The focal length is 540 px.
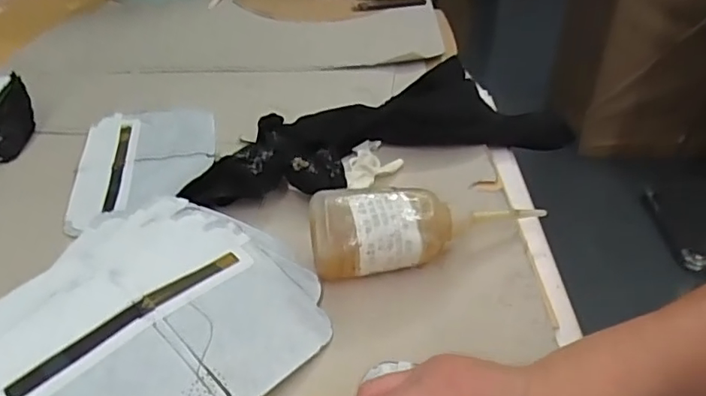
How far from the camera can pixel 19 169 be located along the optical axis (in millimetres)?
522

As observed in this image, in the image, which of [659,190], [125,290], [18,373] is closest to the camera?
[18,373]

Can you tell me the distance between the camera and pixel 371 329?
371 mm

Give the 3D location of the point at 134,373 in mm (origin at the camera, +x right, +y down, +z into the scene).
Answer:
(-126, 102, 312)

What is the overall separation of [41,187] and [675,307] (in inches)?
20.64

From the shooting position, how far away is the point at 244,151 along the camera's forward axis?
1.567ft

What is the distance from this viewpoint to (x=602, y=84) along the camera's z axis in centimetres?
188.2

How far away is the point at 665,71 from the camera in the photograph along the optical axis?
1964mm

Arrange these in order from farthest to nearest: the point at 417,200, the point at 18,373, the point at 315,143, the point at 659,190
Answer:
1. the point at 659,190
2. the point at 315,143
3. the point at 417,200
4. the point at 18,373

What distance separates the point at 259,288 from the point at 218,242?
0.161 ft

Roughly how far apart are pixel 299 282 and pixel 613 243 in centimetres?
168.5

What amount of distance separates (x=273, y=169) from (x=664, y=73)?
197.4cm

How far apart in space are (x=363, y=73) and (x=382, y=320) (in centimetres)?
38.7

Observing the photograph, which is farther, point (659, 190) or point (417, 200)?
point (659, 190)

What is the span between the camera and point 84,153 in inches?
21.15

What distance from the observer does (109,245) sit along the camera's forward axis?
0.378m

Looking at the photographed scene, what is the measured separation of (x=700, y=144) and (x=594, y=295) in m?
0.664

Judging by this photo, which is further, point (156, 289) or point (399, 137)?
point (399, 137)

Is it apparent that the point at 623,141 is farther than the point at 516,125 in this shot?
Yes

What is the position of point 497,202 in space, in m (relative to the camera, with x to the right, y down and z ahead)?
(0.125, 0.004, 0.469)

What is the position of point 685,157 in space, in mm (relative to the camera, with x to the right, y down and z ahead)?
(1156, -142, 1881)

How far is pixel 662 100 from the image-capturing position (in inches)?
73.80

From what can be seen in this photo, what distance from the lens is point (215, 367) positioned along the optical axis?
0.324m
